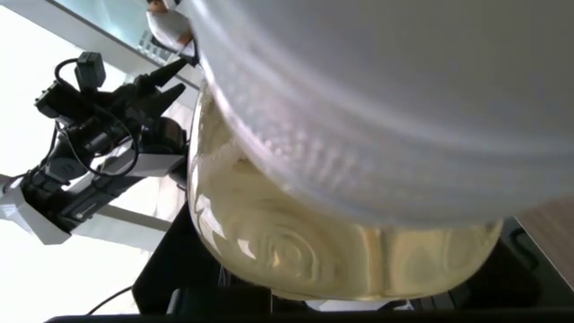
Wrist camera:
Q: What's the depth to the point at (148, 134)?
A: 472 mm
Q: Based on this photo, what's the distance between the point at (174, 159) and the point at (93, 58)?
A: 193 mm
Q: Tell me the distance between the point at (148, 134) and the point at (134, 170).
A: 68 mm
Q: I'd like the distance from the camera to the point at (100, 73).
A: 449 mm
